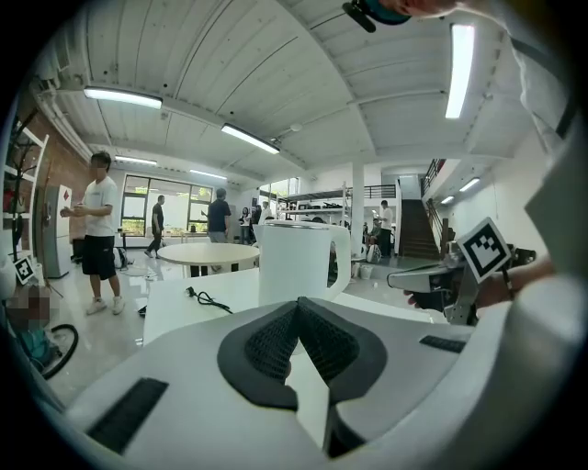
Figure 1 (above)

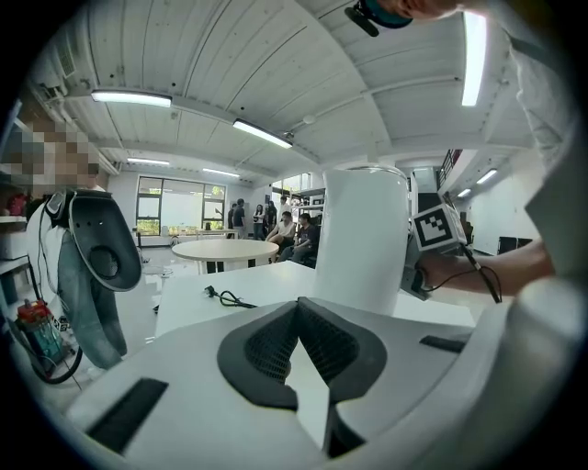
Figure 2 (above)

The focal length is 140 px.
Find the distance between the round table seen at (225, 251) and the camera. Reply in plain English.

I'd say 1.03 m.

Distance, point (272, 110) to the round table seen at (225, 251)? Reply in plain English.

2.28 m

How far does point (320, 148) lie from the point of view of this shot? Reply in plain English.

It's 2.97 m away.

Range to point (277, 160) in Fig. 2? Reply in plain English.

About 3.64 m.

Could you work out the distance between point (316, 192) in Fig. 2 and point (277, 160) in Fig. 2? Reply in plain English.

roughly 1.48 m

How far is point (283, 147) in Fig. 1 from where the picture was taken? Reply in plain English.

It's about 2.84 m away.

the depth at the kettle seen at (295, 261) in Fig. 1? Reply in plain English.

Its depth is about 0.22 m.

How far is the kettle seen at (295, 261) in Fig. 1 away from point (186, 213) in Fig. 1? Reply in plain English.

roughly 5.60 m

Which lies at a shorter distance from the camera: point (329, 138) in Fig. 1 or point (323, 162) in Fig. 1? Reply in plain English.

Point (329, 138) in Fig. 1.

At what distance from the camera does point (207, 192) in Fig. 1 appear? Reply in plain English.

Looks like 4.53 m.

